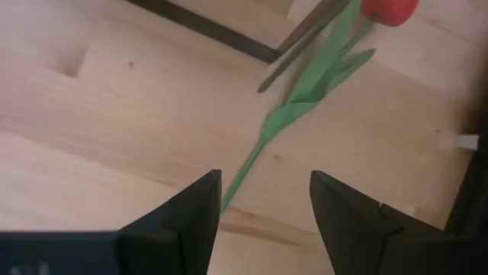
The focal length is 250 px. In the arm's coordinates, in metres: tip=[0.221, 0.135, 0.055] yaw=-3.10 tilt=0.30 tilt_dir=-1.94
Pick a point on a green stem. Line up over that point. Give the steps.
Green stem: at (260, 145)
Spot straight below the gripper: (245, 153)
Offset right in the image ≈ 0.010 m
Offset up in the image ≈ 0.005 m
Image right, in the arm's axes = (cos(yaw), sin(yaw)) = (cos(-3.10), sin(-3.10)) = (-0.999, -0.042)
Image up, in the arm's axes = (-sin(yaw), cos(yaw)) = (0.042, -0.999)
Move = offset right × image right + offset up × image up = 0.010 × (-0.999, -0.042) + 0.005 × (0.042, -0.999) = (-0.010, -0.005) m
New position = tip + move = (0.221, 0.135) + (-0.010, -0.005) = (0.211, 0.130) m
Distance to move = √((-0.010)² + (-0.005)²) = 0.011 m
Lined up already (within 0.02 m)? 0.011 < 0.02, so yes
